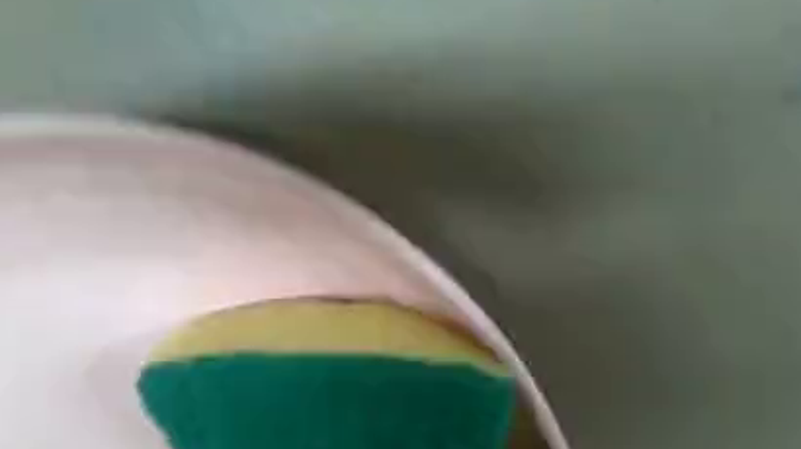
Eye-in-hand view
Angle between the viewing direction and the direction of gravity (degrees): 11 degrees
